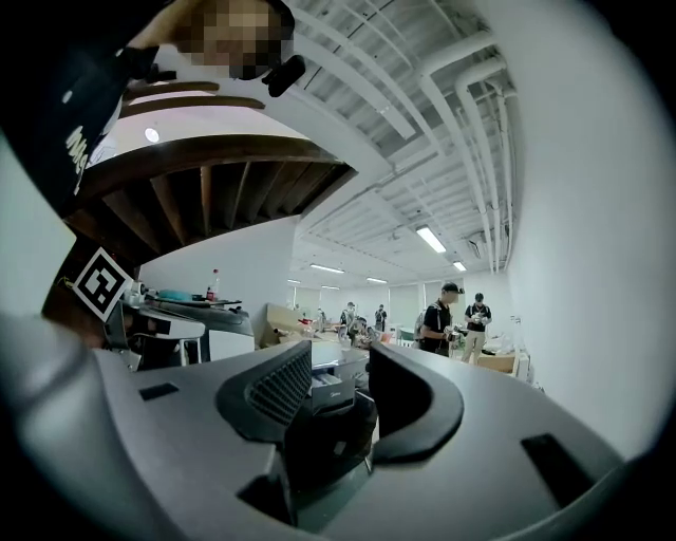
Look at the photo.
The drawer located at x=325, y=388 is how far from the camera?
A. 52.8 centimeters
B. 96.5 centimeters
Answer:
A
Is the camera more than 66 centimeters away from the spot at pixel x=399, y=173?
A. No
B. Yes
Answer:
B
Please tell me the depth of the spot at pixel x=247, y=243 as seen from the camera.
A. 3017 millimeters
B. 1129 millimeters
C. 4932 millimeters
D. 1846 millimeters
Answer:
D
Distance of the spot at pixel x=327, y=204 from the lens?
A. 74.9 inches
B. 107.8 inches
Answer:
A
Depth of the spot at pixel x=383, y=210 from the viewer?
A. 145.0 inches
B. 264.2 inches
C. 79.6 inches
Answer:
C
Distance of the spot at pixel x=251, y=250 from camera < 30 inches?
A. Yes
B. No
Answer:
B
